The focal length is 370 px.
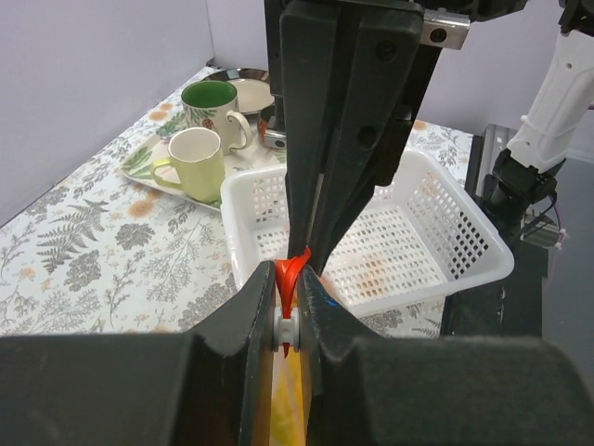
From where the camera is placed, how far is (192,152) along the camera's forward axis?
0.596 metres

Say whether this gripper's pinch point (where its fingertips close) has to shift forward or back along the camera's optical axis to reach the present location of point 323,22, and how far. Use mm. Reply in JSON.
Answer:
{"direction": "back", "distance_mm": 22}

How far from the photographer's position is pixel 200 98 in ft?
2.263

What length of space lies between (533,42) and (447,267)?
1.639 ft

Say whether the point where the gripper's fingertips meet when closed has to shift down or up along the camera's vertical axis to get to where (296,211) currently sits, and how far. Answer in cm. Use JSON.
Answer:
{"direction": "up", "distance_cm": 2.5}

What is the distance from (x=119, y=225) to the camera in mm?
612

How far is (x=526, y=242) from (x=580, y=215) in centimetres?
14.9

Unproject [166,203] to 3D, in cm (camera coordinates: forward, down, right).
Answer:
(64.8, -4.2, -21.9)

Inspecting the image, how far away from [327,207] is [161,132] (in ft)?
2.258

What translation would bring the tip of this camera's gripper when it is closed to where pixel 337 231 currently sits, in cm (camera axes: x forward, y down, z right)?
(4.0, -1.5, 2.6)

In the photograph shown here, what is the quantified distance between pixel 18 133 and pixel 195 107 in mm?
291

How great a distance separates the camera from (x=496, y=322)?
1.690 ft

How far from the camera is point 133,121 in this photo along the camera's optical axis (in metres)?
0.816

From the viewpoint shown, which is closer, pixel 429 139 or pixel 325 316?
pixel 325 316

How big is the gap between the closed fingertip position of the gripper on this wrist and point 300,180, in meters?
0.041

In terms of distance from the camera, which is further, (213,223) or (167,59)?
(167,59)

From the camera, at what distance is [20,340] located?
0.033m

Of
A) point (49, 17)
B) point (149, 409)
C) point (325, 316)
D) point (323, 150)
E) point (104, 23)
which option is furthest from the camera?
point (104, 23)

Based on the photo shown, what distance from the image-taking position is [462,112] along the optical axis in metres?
0.841

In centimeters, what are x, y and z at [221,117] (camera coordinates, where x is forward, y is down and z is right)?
(65.7, -19.7, -12.4)

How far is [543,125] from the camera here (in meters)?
0.483

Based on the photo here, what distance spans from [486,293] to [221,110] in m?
0.532

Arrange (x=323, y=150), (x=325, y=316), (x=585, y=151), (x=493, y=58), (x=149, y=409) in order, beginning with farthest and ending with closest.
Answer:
(x=585, y=151) → (x=493, y=58) → (x=323, y=150) → (x=325, y=316) → (x=149, y=409)

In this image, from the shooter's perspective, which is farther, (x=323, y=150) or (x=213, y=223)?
(x=213, y=223)

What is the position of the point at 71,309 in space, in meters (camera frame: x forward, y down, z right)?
(0.509, 0.117, -0.309)

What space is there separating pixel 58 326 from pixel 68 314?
0.019 meters

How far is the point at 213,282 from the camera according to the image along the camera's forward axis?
54.4 centimetres
